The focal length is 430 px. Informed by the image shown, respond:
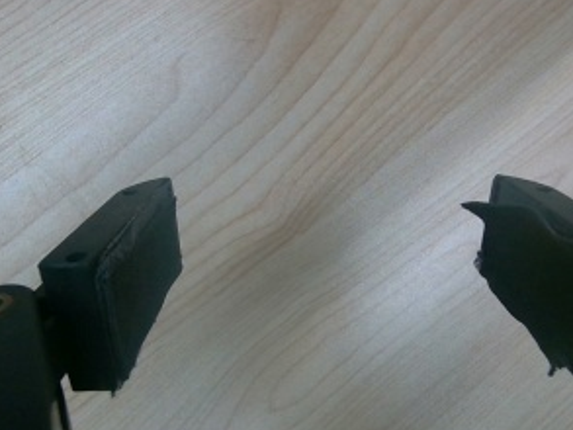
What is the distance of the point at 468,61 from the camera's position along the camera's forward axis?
175mm

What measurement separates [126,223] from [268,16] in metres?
0.124

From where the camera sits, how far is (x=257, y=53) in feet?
0.561

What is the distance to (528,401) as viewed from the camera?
166mm

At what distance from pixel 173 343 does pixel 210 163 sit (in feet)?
0.230

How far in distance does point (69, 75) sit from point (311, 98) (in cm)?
9.5

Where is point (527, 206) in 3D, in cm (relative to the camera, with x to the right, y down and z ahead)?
(5.1, -0.2, 8.8)

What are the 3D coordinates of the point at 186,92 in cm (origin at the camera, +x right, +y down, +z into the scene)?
(-3.9, -4.8, 16.9)

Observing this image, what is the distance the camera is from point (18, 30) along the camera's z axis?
16.8 centimetres

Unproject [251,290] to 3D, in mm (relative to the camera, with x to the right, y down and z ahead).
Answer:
(-13, 29, 165)

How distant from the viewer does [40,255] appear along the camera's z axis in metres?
0.163

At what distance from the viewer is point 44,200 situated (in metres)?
0.164

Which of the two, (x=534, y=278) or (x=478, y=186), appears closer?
(x=534, y=278)

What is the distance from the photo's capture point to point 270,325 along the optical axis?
0.539 ft

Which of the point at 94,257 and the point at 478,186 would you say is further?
the point at 478,186

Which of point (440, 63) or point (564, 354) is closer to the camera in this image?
point (564, 354)

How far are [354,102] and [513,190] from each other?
0.091 meters

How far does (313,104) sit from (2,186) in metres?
0.123

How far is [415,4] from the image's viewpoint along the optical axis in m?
0.175

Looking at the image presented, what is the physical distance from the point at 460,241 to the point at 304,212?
65mm

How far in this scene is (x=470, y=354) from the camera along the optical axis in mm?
166
